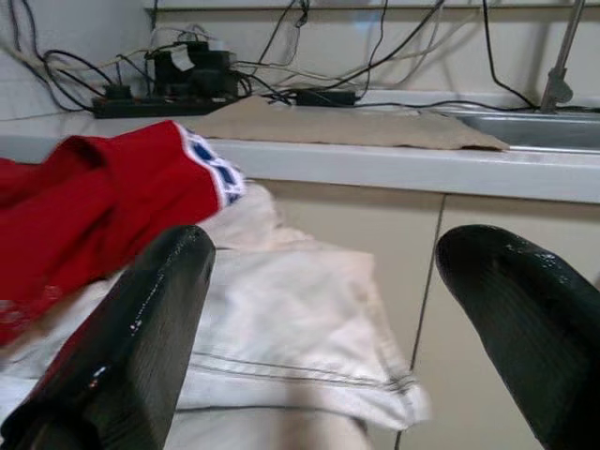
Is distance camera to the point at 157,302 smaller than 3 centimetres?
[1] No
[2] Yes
[1]
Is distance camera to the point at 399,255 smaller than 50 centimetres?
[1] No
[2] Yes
[2]
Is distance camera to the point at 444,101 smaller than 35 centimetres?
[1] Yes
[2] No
[2]
